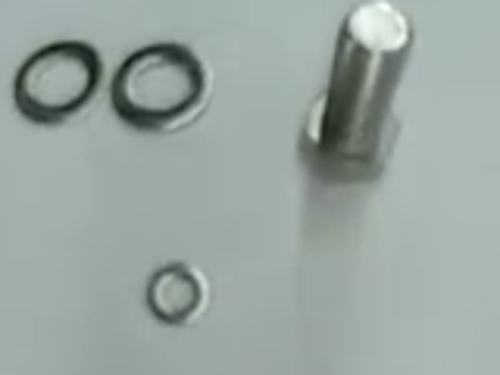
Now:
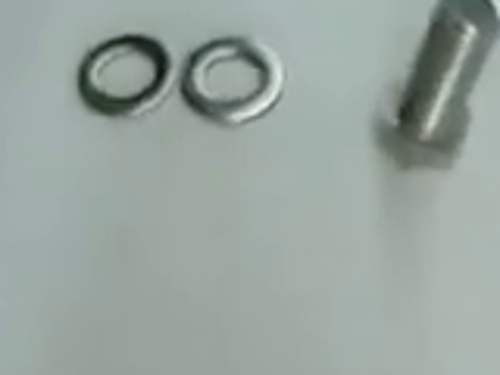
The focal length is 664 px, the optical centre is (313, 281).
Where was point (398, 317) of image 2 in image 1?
[316, 336]
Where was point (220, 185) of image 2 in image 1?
[144, 199]
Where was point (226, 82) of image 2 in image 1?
[156, 90]
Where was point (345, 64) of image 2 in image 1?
[279, 70]
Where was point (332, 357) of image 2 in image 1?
out of view
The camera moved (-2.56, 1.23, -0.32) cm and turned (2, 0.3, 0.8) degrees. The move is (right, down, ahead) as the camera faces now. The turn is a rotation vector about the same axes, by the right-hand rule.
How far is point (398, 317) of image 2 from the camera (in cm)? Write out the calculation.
In image 1: (316, 336)
Lens distortion: small
Corrected for the turn = (316, 336) rotated by (-2, -0.3, -0.8) degrees = (313, 359)
Disparity in x = 313 - 398 = -85 px
Pixels from centre = 313 - 313 = 0 px
Depth = (focal length · move right - pixels from centre · move ahead) / disparity = (664 · (-2.56) - 0 · (-0.32)) / (-85) = (-1699.84 - 0) / (-85) = -1699.84 / (-85) = 20.0 cm
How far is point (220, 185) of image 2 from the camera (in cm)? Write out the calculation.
In image 1: (144, 199)
Lens distortion: too large to triangulate
Depth ≈ 21.1 cm
